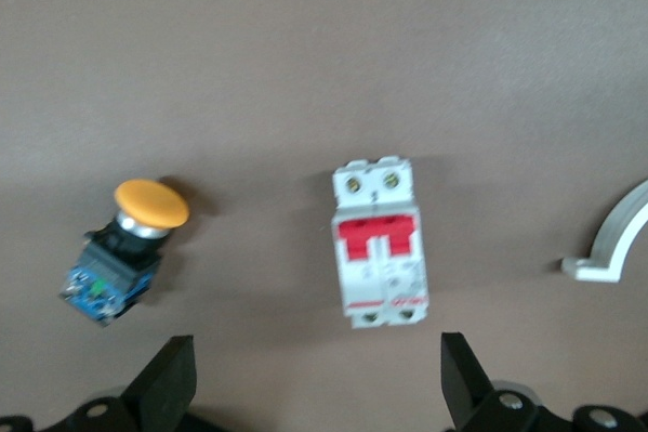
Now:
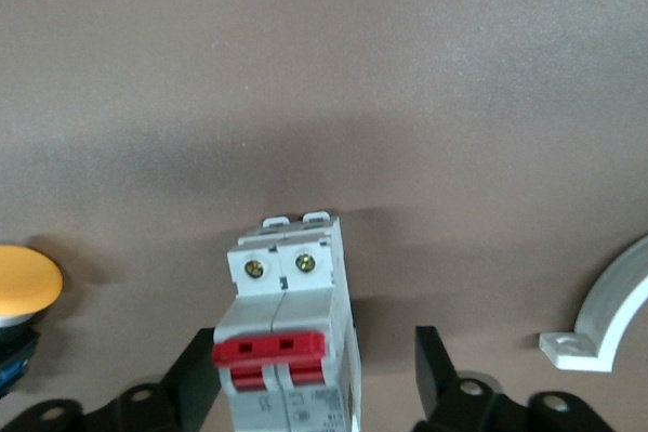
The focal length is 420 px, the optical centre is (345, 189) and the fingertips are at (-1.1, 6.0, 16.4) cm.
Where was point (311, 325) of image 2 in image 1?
[404, 212]
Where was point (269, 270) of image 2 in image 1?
[365, 186]
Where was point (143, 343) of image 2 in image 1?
[244, 265]
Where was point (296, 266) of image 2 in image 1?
[385, 183]
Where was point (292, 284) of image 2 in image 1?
[381, 196]
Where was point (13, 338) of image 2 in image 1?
[151, 250]
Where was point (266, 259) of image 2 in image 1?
[363, 177]
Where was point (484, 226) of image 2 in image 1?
[519, 172]
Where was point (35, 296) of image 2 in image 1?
[174, 215]
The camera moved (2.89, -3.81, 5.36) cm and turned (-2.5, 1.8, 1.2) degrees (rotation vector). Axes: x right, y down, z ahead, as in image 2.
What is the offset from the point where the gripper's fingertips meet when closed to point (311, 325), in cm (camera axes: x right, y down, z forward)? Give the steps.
Same point in image 1: (404, 212)
Lens distortion: small
Without the rotation = (404, 212) rotated by (2.5, -1.8, -1.2) degrees = (391, 193)
Shift in y = 193 − 325 = -132 px
Pixels from centre = 193 − 189 = 4 px
Depth = (focal length × move down − pixels from centre × move ahead) ÷ shift = (420 × (-3.81) − 4 × 5.36) ÷ (-132) = (-1600.2 − 21.44) ÷ (-132) = -1621.64 ÷ (-132) = 12.3 cm
Right of the camera = (x − centre x) × depth ÷ focal length = (311 − 345) × 12.3 ÷ 420 = -1.0 cm
Down from the camera = (y − centre y) × depth ÷ focal length = (325 − 189) × 12.3 ÷ 420 = 4.0 cm
From the fingertips = (right, down, depth) − fingertips = (-1.0, 4.0, 12.3) − (-1.1, 6.0, 16.4) = (0.1, -2.0, -4.1) cm
If I closed now, would that point be between the fingertips? no
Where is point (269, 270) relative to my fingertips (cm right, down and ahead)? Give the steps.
Same point in image 1: (365, 186)
Lens distortion: small
Without the rotation = (365, 186) rotated by (2.5, -1.8, -1.2) degrees = (352, 167)
Shift in y = 167 − 270 = -103 px
Pixels from centre = 167 − 189 = -22 px
Depth = (focal length × move down − pixels from centre × move ahead) ÷ shift = (420 × (-3.81) − (-22) × 5.36) ÷ (-103) = (-1600.2 − (-117.92)) ÷ (-103) = -1482.28 ÷ (-103) = 14.4 cm
Right of the camera = (x − centre x) × depth ÷ focal length = (269 − 345) × 14.4 ÷ 420 = -2.6 cm
Down from the camera = (y − centre y) × depth ÷ focal length = (270 − 189) × 14.4 ÷ 420 = 2.8 cm
From the fingertips = (right, down, depth) − fingertips = (-2.6, 2.8, 14.4) − (-1.1, 6.0, 16.4) = (-1.5, -3.2, -2.0) cm
If I closed now, would that point be between the fingertips? no
